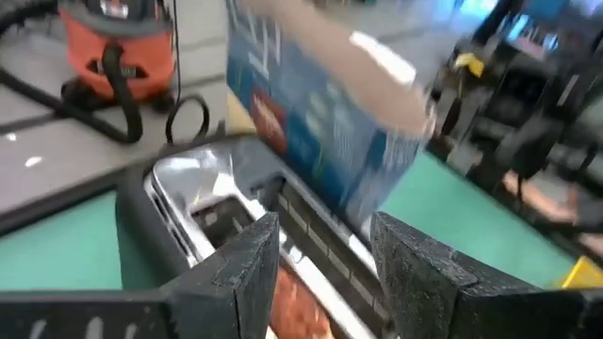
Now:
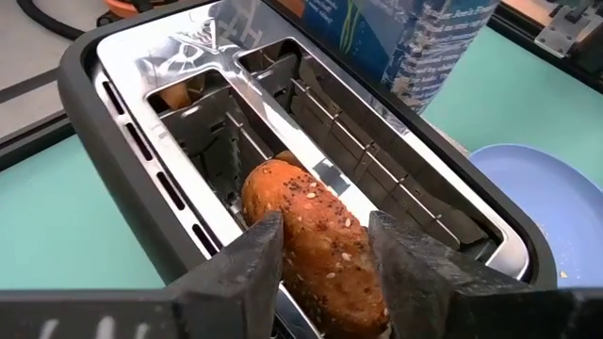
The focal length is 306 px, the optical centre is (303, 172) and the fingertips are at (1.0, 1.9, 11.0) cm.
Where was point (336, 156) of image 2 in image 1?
[308, 250]
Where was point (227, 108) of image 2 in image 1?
[236, 215]
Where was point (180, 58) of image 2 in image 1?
[211, 186]
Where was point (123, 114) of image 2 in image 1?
[168, 222]
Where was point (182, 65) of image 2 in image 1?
[212, 191]
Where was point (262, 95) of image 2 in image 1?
[262, 208]
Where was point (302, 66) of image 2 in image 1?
[286, 187]
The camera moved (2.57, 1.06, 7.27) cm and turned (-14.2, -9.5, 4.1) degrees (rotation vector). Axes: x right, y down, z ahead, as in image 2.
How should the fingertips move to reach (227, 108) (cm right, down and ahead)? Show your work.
Match in image 1: (236, 215)
Lens distortion: small
With the camera's turn undone = (236, 215) rotated by (14.2, 9.5, -4.1) degrees = (289, 141)
Shift in x = 289 - 227 = 62 px
Pixels from centre = 289 - 303 = -14 px
Depth = (focal length × move right - pixels from centre × move ahead) / shift = (306 × 2.57 - (-14) × 7.27) / 62 = (786.42 - (-101.78)) / 62 = 888.2 / 62 = 14.3 cm
Right of the camera = (x - centre x) × depth / focal length = (227 - 303) × 14.3 / 306 = -3.6 cm
Down from the camera = (y - centre y) × depth / focal length = (108 - 172) × 14.3 / 306 = -3.0 cm
From the fingertips = (right, down, depth) - fingertips = (-3.6, -3.0, 14.3) - (1.0, 1.9, 11.0) = (-4.6, -4.9, 3.3) cm
Between the fingers? no
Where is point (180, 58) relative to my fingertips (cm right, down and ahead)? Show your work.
Match in image 1: (211, 186)
Lens distortion: small
With the camera's turn undone = (211, 186) rotated by (14.2, 9.5, -4.1) degrees = (262, 115)
Shift in x = 262 - 180 = 82 px
Pixels from centre = 262 - 303 = -41 px
Depth = (focal length × move right - pixels from centre × move ahead) / shift = (306 × 2.57 - (-41) × 7.27) / 82 = (786.42 - (-298.07)) / 82 = 1084.49 / 82 = 13.2 cm
Right of the camera = (x - centre x) × depth / focal length = (180 - 303) × 13.2 / 306 = -5.3 cm
Down from the camera = (y - centre y) × depth / focal length = (58 - 172) × 13.2 / 306 = -4.9 cm
From the fingertips = (right, down, depth) - fingertips = (-5.3, -4.9, 13.2) - (1.0, 1.9, 11.0) = (-6.3, -6.8, 2.2) cm
Between the fingers? no
